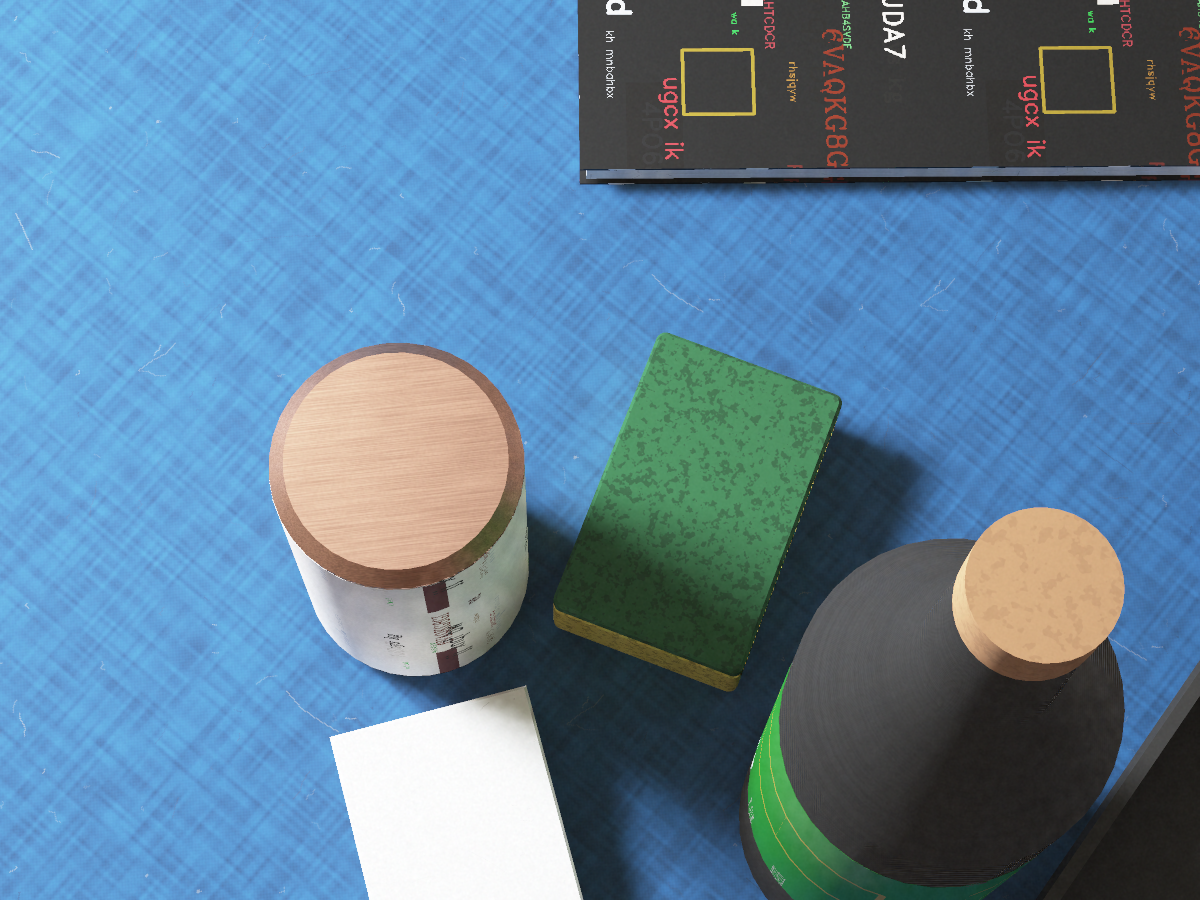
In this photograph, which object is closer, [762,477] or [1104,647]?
[1104,647]

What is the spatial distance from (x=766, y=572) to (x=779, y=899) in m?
0.093

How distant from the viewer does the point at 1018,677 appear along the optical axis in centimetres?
52.4

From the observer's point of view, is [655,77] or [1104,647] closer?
[1104,647]

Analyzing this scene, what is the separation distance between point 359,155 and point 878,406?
0.180m

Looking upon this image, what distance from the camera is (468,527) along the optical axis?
0.700 metres

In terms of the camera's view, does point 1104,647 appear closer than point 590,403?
Yes

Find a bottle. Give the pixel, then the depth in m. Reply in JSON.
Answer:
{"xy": [941, 717], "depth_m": 0.574}

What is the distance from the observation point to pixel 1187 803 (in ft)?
2.635

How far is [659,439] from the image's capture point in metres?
0.803

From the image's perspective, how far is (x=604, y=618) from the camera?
788 mm

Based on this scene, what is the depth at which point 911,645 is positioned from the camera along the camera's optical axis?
22.75 inches

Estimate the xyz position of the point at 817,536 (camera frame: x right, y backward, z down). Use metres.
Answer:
(0.065, -0.827, 0.026)

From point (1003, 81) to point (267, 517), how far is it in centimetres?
26.4

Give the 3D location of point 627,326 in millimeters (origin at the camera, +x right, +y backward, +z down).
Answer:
(8, -844, -38)

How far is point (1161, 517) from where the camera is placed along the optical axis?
2.723 ft

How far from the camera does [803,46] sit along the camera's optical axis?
0.857 m

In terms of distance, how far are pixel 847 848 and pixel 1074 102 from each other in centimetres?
30.5
